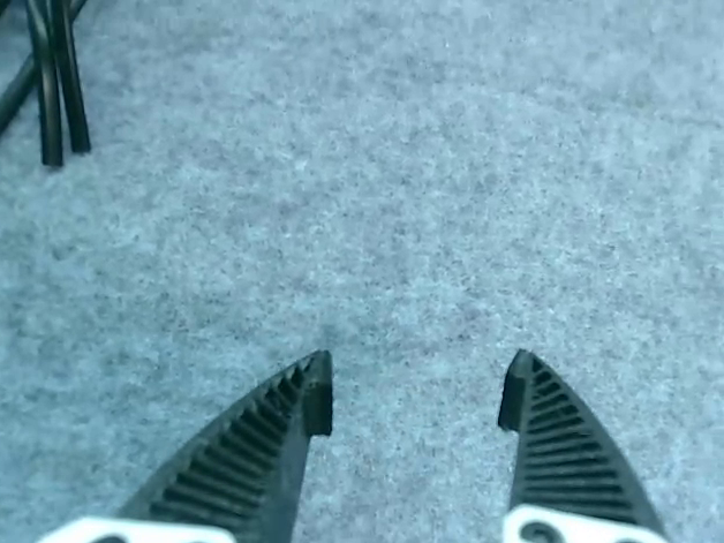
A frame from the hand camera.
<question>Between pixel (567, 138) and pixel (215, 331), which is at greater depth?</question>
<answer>pixel (567, 138)</answer>
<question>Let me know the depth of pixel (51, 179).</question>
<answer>about 0.152 m</answer>
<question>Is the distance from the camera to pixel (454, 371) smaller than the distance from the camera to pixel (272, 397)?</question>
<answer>no</answer>
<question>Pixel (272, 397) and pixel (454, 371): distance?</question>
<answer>about 0.069 m</answer>
